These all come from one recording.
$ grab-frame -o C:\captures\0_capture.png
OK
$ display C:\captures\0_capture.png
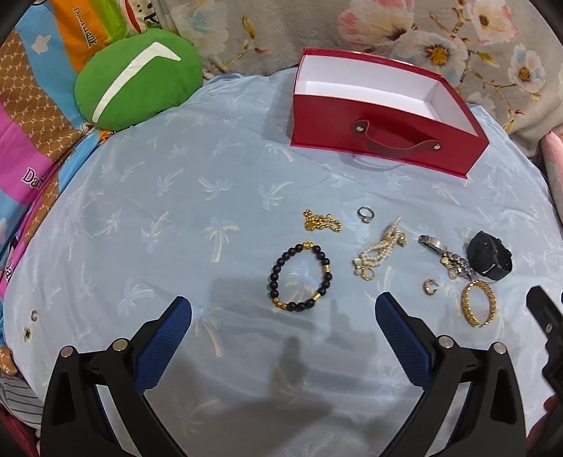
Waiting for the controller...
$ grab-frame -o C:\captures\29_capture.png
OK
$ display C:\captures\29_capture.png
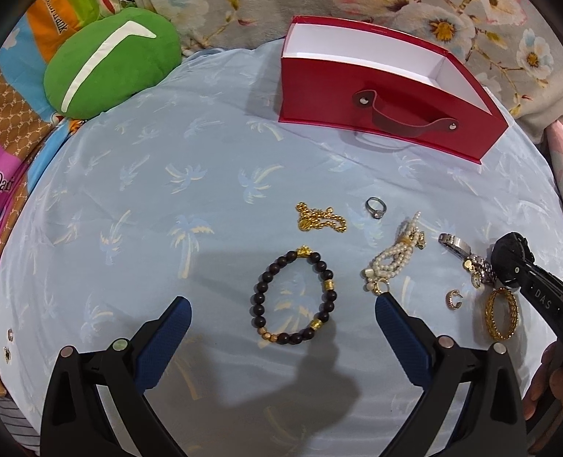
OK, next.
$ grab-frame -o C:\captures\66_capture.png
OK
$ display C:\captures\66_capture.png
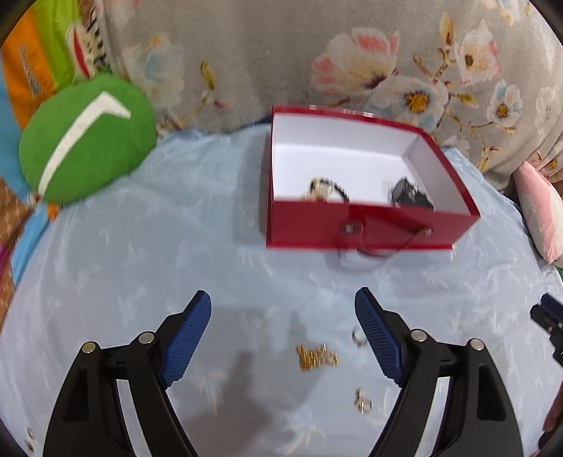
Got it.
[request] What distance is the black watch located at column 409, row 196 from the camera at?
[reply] approximately 33.8 cm
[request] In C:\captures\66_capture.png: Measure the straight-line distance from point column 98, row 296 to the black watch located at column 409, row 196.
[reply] approximately 49.8 cm
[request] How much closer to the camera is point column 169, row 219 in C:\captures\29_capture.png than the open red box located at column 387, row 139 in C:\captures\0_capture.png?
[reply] 10.0 cm
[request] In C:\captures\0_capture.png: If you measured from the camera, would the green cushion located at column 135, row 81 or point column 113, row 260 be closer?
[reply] point column 113, row 260
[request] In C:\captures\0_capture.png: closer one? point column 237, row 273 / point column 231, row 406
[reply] point column 231, row 406
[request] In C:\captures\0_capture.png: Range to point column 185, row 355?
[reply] approximately 16.4 cm
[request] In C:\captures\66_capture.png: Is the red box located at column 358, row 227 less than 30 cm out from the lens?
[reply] yep
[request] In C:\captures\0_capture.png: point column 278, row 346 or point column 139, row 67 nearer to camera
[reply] point column 278, row 346
